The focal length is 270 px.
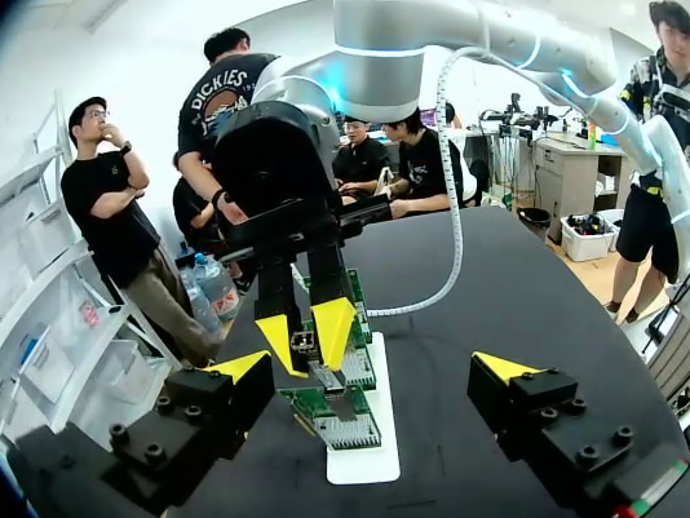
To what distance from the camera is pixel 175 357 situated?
1351 millimetres

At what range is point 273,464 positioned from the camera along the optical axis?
0.255 meters

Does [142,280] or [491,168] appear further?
[491,168]

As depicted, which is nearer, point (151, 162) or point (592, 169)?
point (592, 169)

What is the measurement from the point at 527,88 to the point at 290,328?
324.0 cm

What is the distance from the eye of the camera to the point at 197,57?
215.9 centimetres

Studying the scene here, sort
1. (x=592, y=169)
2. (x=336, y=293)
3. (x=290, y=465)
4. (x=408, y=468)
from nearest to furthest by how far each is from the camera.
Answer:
(x=336, y=293) → (x=408, y=468) → (x=290, y=465) → (x=592, y=169)

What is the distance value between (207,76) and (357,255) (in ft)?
2.693

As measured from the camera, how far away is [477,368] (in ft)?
0.295

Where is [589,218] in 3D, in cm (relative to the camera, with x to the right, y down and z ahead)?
(170.3, -28.2, 131.4)

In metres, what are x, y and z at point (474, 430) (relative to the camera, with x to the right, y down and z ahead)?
(0.143, 0.198, 0.239)

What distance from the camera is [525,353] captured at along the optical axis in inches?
11.83

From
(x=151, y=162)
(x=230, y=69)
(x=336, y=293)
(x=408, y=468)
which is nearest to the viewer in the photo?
(x=336, y=293)

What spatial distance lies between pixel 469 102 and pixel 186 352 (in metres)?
3.158

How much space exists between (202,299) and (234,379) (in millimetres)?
1675

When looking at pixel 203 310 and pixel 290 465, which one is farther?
pixel 203 310

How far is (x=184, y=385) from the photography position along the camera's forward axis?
6.6cm

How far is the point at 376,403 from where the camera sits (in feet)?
0.998

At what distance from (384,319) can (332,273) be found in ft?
0.931

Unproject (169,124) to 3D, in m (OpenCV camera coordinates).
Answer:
(-1.680, -1.238, 1.939)

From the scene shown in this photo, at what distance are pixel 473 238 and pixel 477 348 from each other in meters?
0.322

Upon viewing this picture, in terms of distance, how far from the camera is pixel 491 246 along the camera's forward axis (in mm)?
537

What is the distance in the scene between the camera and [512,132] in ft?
6.155
